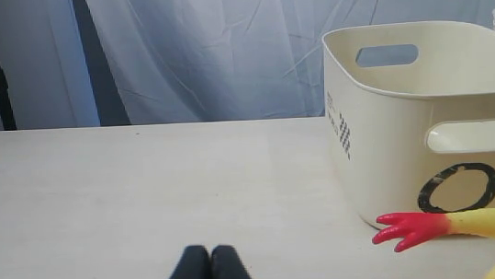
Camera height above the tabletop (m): 0.280
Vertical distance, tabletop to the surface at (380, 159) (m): 0.084
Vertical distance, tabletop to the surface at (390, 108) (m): 0.133
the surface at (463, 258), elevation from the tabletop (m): 0.000
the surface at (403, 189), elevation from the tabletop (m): 0.061
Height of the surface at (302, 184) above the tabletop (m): 0.000
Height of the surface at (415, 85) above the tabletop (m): 0.067
